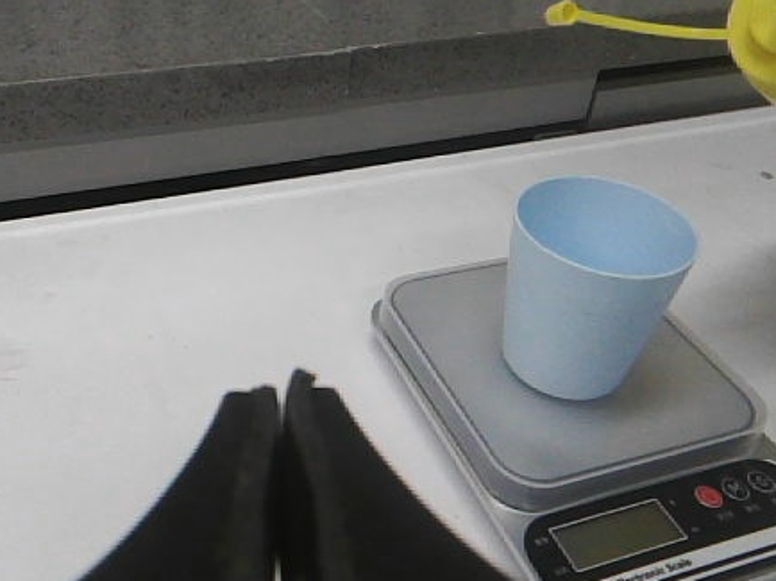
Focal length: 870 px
The real-world length of the cup comes to approximately 0.10 m.
Judging by eye, the scale is 0.41 m from the camera.
The distance from the scale at (678,410) to the cup at (596,285) is 0.10 m.
